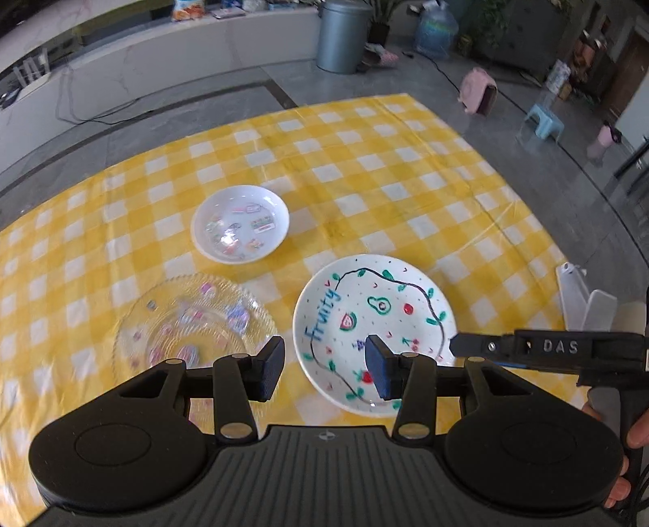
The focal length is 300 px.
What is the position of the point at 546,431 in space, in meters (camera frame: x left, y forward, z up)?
(-0.052, 0.049, -0.038)

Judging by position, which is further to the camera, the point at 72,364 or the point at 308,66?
the point at 308,66

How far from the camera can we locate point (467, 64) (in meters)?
1.791

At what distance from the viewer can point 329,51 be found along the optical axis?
1.224 meters

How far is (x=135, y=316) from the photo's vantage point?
0.232 meters

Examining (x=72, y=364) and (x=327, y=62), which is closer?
(x=72, y=364)

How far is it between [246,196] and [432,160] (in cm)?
26.1

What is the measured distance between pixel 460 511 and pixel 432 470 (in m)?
0.012

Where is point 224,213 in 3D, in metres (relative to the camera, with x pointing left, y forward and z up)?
(0.106, 0.300, 0.061)

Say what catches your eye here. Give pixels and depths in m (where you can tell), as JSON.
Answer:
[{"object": "white plastic rack", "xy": [584, 299], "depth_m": 0.285}, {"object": "blue stool", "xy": [544, 120], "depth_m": 1.286}, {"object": "clear glass plate", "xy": [190, 325]}, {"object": "long white counter", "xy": [142, 68], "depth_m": 0.968}, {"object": "yellow checked tablecloth", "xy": [405, 190], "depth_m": 0.352}, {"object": "grey bin", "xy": [342, 34], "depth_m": 1.126}]

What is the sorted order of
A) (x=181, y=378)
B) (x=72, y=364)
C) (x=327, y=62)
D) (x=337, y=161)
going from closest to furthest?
(x=181, y=378) < (x=72, y=364) < (x=337, y=161) < (x=327, y=62)

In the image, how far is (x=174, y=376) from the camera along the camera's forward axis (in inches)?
3.18

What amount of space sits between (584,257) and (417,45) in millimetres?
1791

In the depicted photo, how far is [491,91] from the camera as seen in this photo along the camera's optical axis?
115.0 centimetres

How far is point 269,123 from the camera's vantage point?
390 mm

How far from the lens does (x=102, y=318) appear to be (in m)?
0.230

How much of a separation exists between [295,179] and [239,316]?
0.175m

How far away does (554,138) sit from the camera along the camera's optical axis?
1.387 m
